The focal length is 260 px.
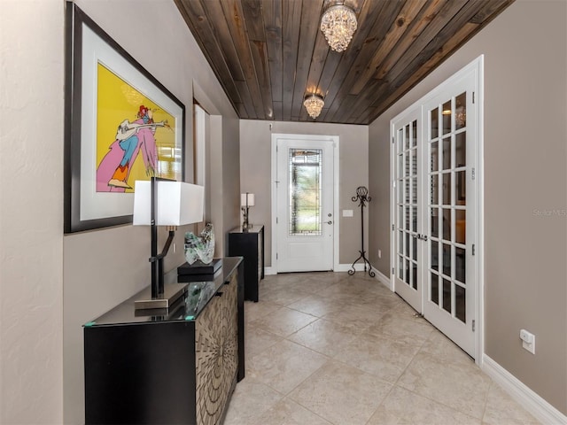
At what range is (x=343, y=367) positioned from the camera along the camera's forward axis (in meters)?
1.99

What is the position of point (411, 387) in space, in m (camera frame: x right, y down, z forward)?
(0.89, 1.22, 1.79)

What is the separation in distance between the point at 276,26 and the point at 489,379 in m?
3.10

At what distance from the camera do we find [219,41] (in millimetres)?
2191

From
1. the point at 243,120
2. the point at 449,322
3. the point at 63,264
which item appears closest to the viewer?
the point at 63,264

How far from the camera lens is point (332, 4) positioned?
1.72 meters

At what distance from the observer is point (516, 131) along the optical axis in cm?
169

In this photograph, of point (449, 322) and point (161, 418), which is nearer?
point (161, 418)

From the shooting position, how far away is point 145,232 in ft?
4.61

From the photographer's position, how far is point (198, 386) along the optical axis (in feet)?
3.50

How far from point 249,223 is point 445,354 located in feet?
10.3

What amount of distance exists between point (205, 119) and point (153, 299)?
2.39 m

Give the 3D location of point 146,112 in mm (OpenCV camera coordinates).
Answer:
(-734, -539, 1370)

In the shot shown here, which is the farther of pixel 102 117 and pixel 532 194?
pixel 532 194

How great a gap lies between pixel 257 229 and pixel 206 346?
8.37 ft

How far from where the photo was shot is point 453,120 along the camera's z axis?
2.31m

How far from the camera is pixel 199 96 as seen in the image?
2.32 m

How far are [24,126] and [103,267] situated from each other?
59 centimetres

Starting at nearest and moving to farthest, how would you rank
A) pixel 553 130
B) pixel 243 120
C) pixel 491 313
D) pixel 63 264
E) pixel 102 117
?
pixel 63 264
pixel 102 117
pixel 553 130
pixel 491 313
pixel 243 120

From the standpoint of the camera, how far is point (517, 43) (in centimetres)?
167

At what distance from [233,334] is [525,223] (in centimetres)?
203

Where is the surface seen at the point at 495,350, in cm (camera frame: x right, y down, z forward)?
(156, 101, 188)

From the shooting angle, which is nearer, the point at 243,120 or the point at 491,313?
the point at 491,313
